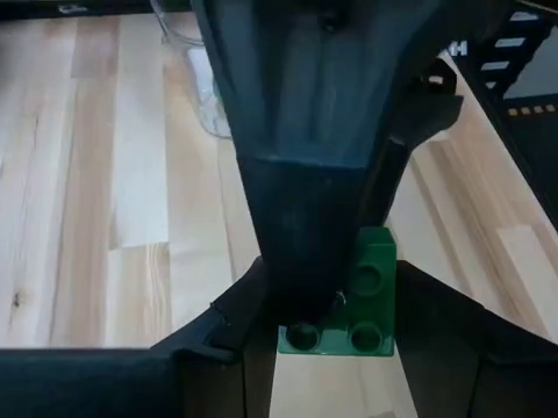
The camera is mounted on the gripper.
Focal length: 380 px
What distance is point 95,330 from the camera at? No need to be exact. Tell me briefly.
The distance between the lens and point 95,330 is 26 cm.
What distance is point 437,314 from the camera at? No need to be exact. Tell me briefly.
The distance between the lens and point 437,314 is 7 cm.
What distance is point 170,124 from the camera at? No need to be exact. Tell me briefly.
The distance between the lens and point 170,124 is 36 cm.
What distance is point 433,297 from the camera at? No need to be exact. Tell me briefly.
The distance between the lens and point 433,297 is 8 cm.
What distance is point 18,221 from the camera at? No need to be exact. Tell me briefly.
The distance between the lens and point 18,221 is 30 cm.
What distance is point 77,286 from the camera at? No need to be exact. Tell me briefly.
The distance between the lens and point 77,286 is 28 cm.
